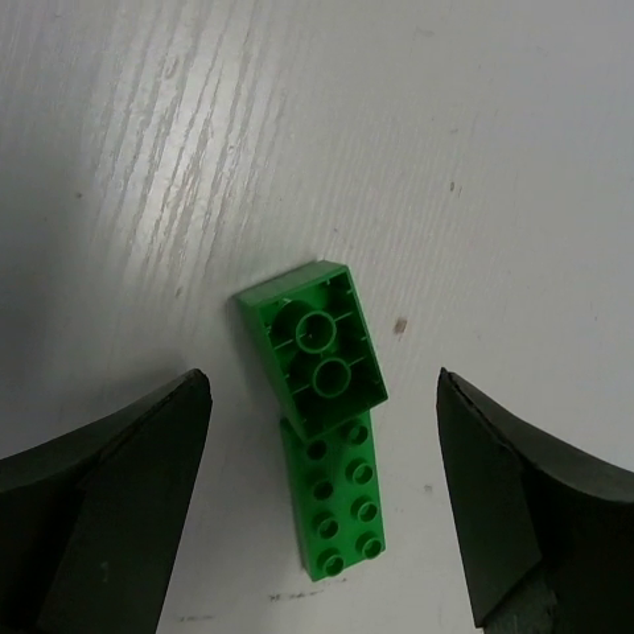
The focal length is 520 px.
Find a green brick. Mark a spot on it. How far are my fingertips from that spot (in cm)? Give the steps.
Where the fingertips would meet: pixel (321, 382), depth ≈ 14.9 cm
Green brick: pixel (304, 316), depth ≈ 15.2 cm
Ahead = object depth - fingertip depth = 15.2 - 14.9 = 0.3 cm
Right of the fingertips ≈ -0.5 cm
Down from the fingertips ≈ -1.9 cm
Straight-line distance = √(ahead² + right² + down²) = √(0.3² + (-0.5)² + (-1.9)²) = 2.0 cm
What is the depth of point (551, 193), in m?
0.214
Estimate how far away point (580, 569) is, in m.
0.061
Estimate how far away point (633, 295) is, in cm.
25.0
